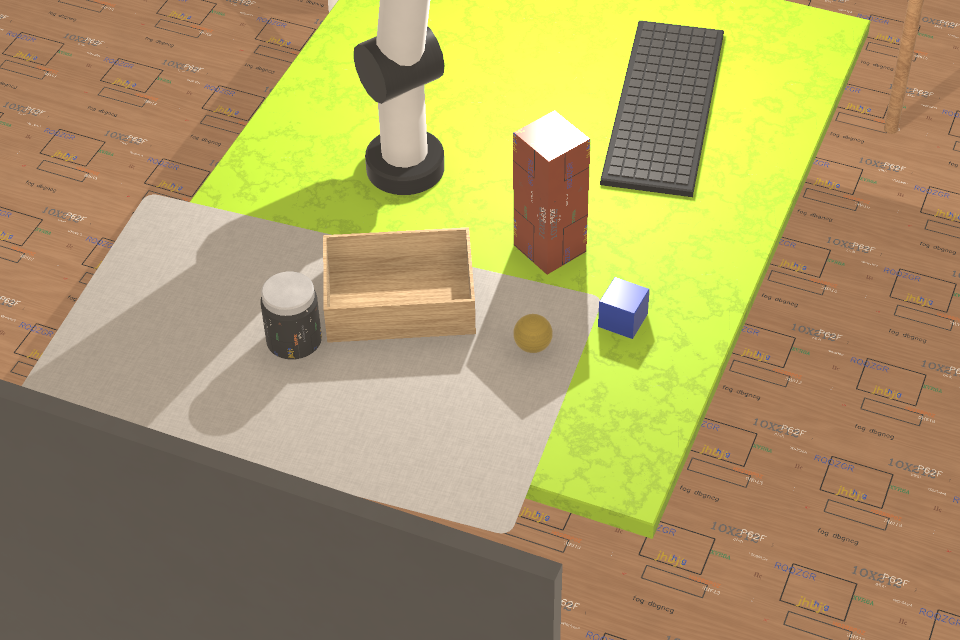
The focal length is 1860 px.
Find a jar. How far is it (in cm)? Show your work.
Pixel: (290, 315)
Endpoints: (285, 272), (296, 358)
Size in the image = √((296 - 285)² + (358 - 272)²) = 87 px
Actual size ≈ 11.2 cm
Depth = focal length · actual size / size in the image = 1860 · 11.2 / 87 = 239.4 cm
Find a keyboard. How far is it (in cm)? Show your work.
Pixel: (663, 109)
Endpoints: (620, 99), (707, 116)
Size in the image = √((707 - 620)² + (116 - 99)²) = 89 px
Actual size ≈ 12.7 cm
Depth = focal length · actual size / size in the image = 1860 · 12.7 / 89 = 265.4 cm
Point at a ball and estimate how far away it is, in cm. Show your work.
Pixel: (533, 333)
Endpoints: (513, 333), (552, 333)
Size in the image = 552 - 513 = 39 px
Actual size ≈ 5.0 cm
Depth = focal length · actual size / size in the image = 1860 · 5.0 / 39 = 238.5 cm
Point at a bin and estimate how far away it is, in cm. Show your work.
Pixel: (398, 285)
Endpoints: (323, 289), (472, 280)
Size in the image = √((472 - 323)² + (289 - 280)²) = 149 px
Actual size ≈ 19.8 cm
Depth = focal length · actual size / size in the image = 1860 · 19.8 / 149 = 247.2 cm
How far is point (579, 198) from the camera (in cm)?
243.1
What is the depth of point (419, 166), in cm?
258.7
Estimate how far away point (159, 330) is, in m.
2.435
